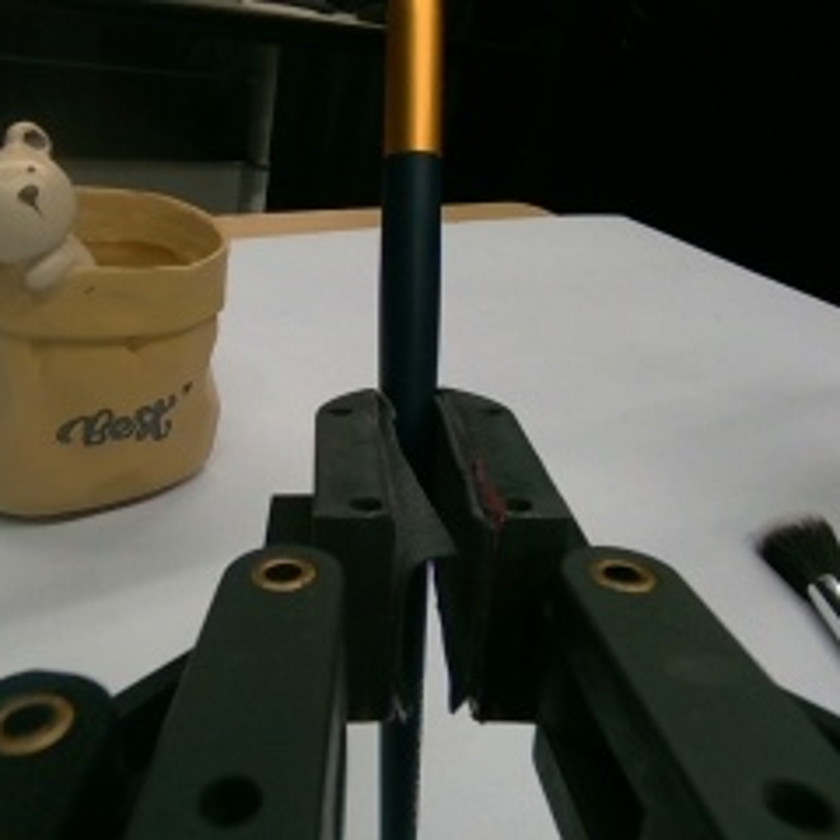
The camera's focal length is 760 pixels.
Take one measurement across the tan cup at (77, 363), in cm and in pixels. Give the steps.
Physical size ≈ 10.0 cm
Opposite edges: (70, 511), (86, 190)
Size in the image = √((86 - 70)² + (511 - 190)²) = 321 px
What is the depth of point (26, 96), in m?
1.504
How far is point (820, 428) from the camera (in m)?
0.357
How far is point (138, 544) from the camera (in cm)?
21.6
